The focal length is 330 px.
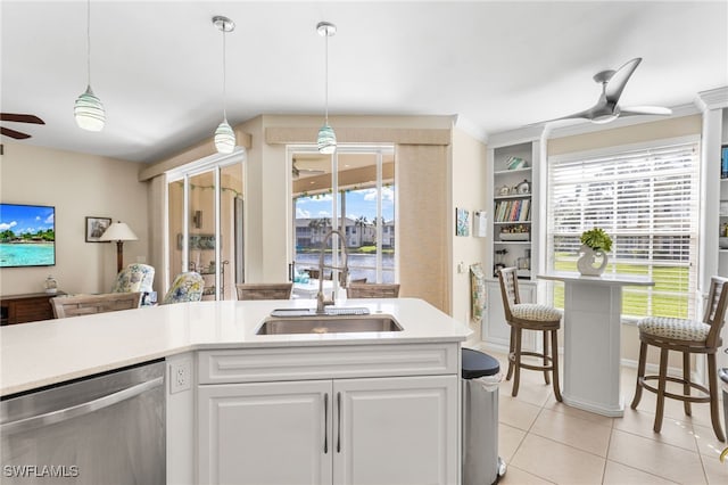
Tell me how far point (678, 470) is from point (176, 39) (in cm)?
410

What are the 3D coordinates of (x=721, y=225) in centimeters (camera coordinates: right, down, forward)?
(331, -15, 309)

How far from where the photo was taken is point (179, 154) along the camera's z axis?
477 centimetres

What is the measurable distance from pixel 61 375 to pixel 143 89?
278 centimetres

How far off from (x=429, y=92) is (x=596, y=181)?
2.32m

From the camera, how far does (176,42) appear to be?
2.26 metres

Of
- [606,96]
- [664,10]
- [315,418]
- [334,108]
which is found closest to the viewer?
[315,418]

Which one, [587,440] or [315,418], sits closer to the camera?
[315,418]

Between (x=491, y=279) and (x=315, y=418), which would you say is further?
(x=491, y=279)

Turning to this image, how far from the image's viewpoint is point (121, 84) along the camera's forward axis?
2.85 metres

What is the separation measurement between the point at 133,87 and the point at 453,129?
3066 mm

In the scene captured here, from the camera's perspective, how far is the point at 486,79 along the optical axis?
2.81 metres

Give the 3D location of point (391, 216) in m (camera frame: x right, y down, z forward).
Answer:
(0.31, -0.29, 3.72)

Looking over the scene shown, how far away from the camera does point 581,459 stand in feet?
6.79

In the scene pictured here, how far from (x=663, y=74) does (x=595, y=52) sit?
0.86 m

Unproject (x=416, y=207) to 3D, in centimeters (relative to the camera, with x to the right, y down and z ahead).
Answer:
(57, -38, 362)

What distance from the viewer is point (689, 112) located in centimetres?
329

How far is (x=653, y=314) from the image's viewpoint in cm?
358

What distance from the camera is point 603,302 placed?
8.41ft

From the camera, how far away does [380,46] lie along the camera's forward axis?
2.30m

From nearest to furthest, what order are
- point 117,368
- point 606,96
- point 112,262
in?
1. point 117,368
2. point 606,96
3. point 112,262

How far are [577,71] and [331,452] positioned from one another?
10.3 ft

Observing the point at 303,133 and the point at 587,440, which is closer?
the point at 587,440
